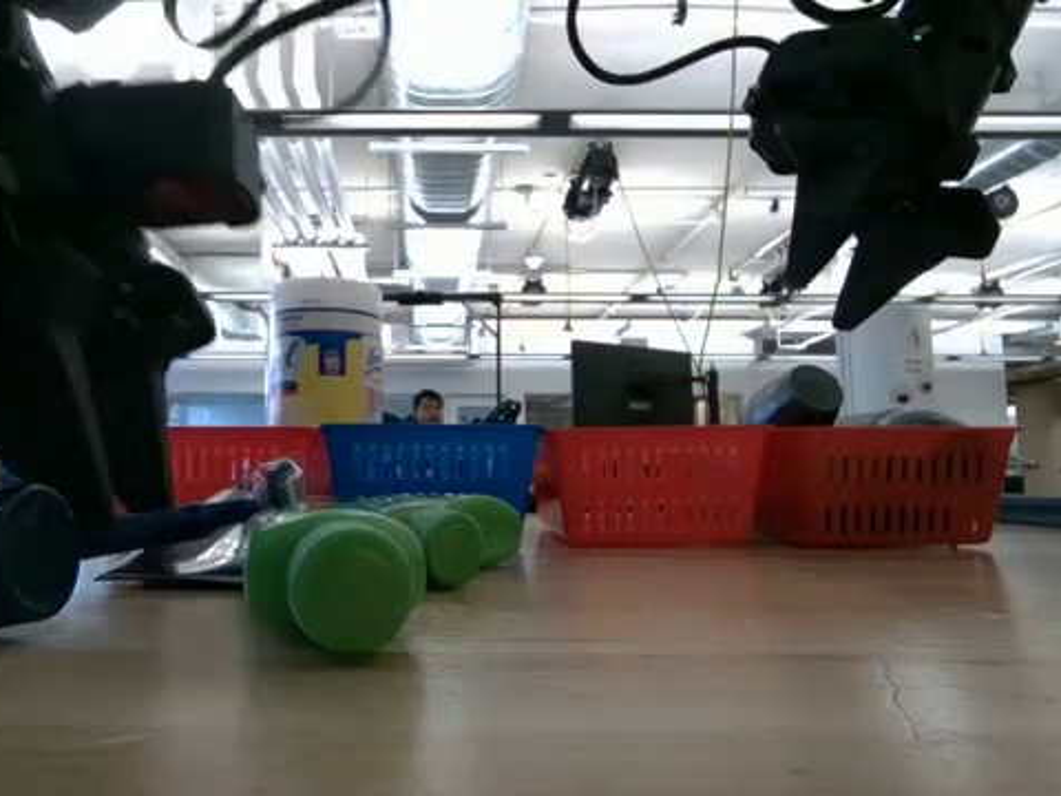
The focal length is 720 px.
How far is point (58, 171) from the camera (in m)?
0.21
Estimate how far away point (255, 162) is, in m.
0.25
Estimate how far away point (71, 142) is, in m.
0.21
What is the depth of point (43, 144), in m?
0.21
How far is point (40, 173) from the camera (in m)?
0.21
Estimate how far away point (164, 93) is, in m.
0.22
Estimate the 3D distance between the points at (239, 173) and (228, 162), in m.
0.008
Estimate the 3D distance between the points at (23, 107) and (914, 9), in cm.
40.9
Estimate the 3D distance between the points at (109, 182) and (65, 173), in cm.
2.0
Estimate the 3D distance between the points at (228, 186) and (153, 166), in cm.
2.5
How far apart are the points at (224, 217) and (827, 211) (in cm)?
27.9
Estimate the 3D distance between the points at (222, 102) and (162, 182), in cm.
3.3
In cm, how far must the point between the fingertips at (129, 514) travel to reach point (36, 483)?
3.3
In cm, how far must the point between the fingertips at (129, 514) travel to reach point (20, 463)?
3.8
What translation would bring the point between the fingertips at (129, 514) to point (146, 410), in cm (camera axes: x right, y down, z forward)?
-0.6, -3.2, 3.0
